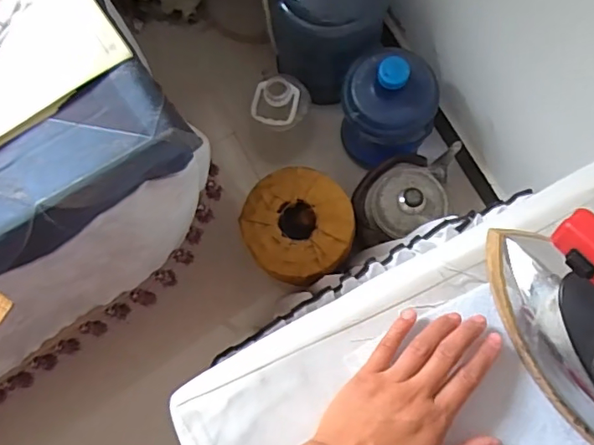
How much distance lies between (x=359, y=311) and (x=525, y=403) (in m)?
0.148

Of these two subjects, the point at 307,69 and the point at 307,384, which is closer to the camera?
the point at 307,384

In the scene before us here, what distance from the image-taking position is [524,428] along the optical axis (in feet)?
1.359

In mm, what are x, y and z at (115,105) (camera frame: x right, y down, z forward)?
(-184, -118, 532)

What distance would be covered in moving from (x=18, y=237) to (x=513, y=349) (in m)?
0.465

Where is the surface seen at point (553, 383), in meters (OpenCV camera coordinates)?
(0.200, 0.126, 0.409)

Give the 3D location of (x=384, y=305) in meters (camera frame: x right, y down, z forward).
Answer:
(0.073, 0.070, 0.441)

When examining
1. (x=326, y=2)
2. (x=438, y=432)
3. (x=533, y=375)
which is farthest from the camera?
(x=326, y=2)

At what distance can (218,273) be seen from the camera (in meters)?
1.810

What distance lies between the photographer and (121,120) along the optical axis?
0.526 meters

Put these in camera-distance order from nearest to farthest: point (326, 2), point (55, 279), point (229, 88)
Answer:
point (55, 279), point (326, 2), point (229, 88)

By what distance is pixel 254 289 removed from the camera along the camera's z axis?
6.159ft

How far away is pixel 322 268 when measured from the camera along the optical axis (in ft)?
3.308

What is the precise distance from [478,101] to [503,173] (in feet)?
0.543

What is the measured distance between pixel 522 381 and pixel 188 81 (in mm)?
1254

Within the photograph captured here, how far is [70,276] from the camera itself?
714 millimetres

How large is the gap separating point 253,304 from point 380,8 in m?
1.132

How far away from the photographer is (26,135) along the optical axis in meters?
0.531

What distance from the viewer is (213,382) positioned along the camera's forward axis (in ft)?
1.451

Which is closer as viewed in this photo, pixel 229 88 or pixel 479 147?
pixel 479 147

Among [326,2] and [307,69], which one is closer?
[326,2]

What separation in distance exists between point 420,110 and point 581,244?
2.562ft

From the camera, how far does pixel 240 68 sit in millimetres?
1450
